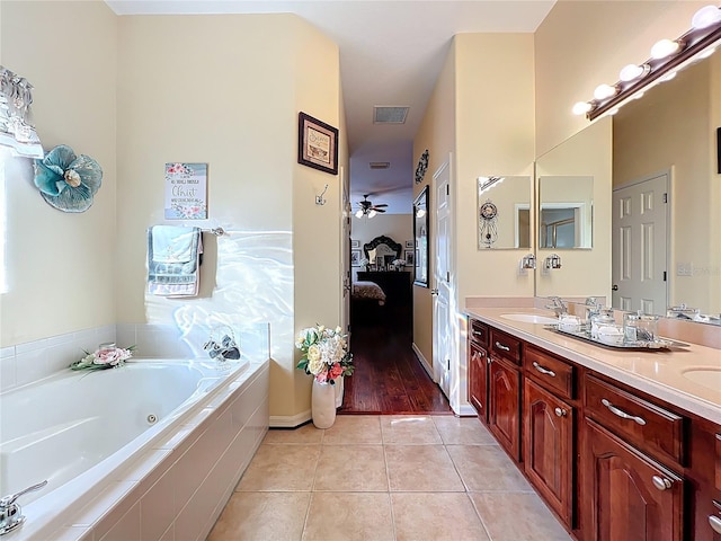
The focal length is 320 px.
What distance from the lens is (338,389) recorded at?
2.53m

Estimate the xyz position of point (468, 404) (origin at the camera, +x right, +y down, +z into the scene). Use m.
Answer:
(0.83, 1.03, 2.48)

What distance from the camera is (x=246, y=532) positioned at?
1.41 m

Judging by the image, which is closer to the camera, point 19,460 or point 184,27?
point 19,460

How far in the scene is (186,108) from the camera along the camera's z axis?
2.30 metres

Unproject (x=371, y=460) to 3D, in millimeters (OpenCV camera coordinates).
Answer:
(64, 1142, 1941)

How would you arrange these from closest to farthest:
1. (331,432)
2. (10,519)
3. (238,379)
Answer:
1. (10,519)
2. (238,379)
3. (331,432)

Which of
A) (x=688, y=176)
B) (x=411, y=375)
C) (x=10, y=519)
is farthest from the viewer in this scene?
(x=411, y=375)

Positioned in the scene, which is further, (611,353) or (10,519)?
(611,353)

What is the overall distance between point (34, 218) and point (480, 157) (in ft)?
9.28

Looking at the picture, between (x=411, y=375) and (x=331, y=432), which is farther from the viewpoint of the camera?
(x=411, y=375)

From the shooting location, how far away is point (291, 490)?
66.2 inches

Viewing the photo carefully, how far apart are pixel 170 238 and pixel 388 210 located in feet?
23.1

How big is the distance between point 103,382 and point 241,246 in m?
1.13

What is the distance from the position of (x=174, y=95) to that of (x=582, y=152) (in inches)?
110

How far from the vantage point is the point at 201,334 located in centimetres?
230

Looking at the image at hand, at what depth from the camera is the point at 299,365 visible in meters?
2.31

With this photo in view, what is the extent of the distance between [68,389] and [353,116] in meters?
3.53

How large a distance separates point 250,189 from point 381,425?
194 centimetres

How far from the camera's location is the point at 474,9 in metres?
2.27

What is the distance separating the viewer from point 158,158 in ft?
7.51

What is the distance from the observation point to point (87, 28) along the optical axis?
2.07 meters

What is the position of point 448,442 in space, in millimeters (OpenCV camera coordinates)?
(589, 1144, 2150)
